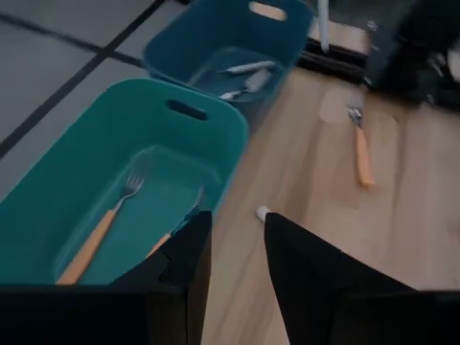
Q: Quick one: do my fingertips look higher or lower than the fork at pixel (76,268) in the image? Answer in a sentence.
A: The fingertips are higher in the image.
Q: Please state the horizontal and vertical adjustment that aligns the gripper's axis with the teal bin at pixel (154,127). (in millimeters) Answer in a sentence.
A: It's 99 millimeters to the left and 32 millimeters down in the gripper's frame.
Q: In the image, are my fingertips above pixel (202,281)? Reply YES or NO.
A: YES.
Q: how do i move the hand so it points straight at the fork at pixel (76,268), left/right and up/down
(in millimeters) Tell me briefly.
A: Just 174 millimeters to the left and 170 millimeters down.
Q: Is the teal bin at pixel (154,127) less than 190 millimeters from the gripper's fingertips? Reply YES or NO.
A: NO
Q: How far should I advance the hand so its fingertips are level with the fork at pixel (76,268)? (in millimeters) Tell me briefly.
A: That'd be 204 millimeters.
